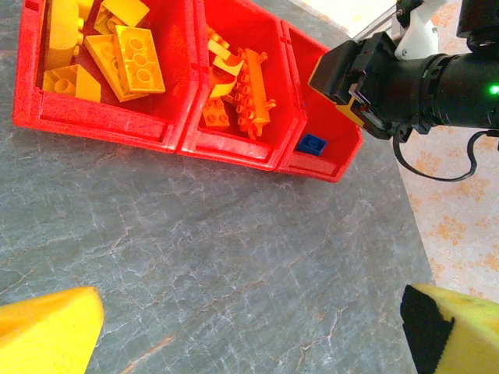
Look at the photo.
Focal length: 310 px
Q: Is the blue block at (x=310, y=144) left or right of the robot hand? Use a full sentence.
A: The blue block at (x=310, y=144) lies to the gripper's right.
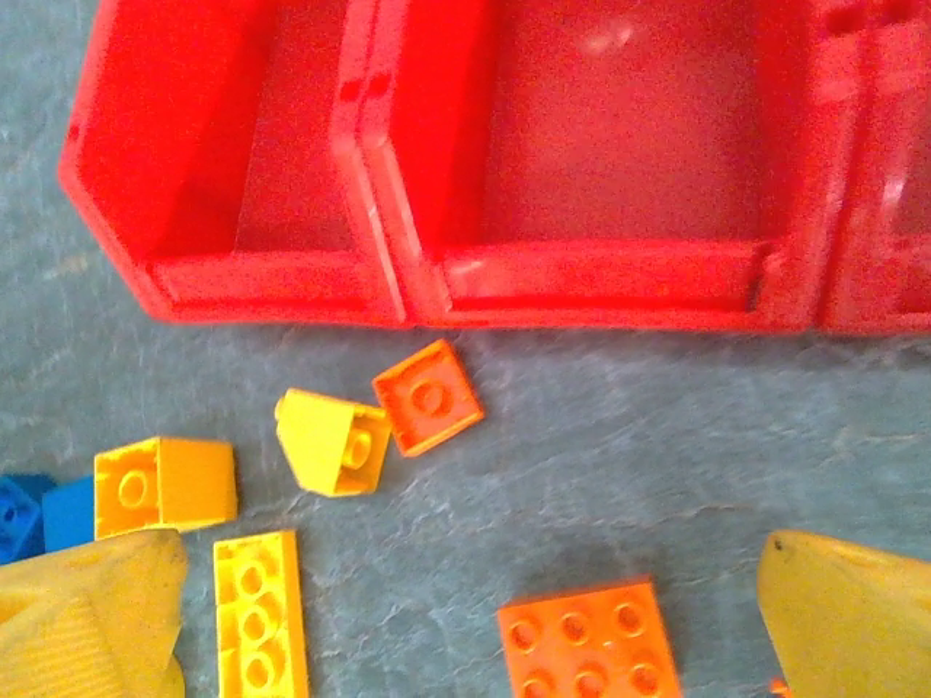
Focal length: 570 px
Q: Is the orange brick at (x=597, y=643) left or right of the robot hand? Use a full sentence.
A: The orange brick at (x=597, y=643) lies to the gripper's right.
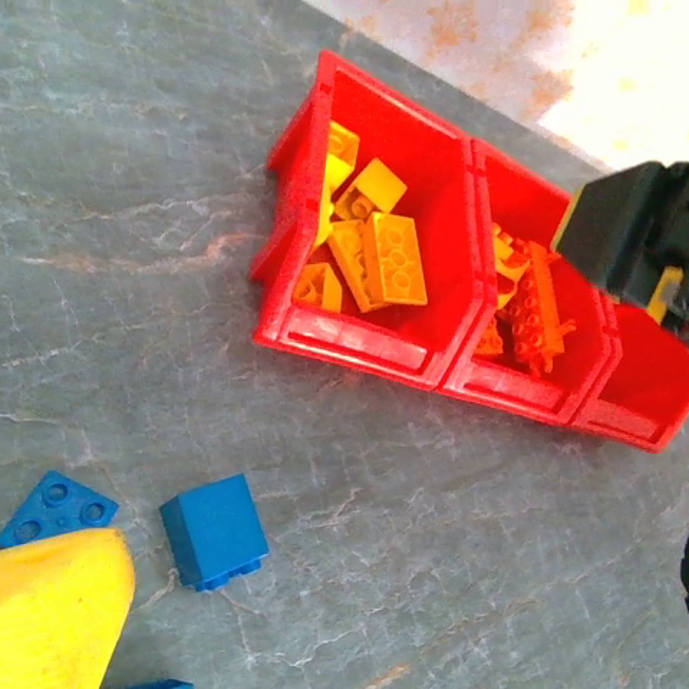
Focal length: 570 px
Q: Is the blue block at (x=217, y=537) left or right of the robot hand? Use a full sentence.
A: The blue block at (x=217, y=537) lies to the gripper's left.
